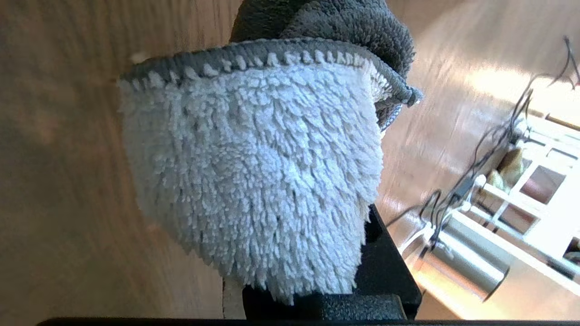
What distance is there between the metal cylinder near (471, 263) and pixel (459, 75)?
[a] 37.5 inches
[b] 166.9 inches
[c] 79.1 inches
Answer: a
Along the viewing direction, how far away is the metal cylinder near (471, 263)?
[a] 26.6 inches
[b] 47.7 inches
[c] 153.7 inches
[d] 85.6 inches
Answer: b
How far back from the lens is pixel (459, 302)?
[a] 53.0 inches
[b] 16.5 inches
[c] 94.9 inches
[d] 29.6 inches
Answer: a
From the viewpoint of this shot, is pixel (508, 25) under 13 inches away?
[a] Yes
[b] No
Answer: b
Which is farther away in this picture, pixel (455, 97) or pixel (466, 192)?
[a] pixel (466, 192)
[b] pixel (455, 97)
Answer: a
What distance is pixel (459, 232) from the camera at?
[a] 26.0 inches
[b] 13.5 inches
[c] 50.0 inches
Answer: c
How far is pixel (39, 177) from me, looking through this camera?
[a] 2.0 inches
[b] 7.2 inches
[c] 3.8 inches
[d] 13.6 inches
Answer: b
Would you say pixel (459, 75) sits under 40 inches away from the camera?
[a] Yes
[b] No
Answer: a
